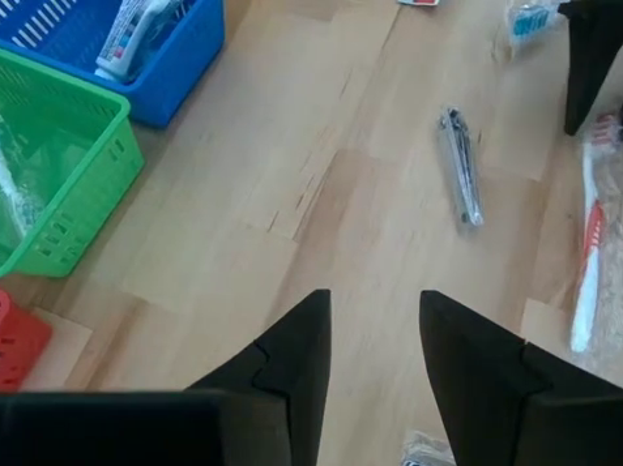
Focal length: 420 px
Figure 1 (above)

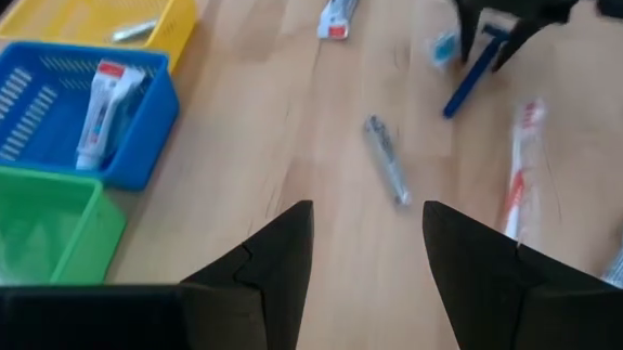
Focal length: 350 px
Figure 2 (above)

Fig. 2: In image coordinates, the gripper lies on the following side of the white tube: right.
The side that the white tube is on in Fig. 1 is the left.
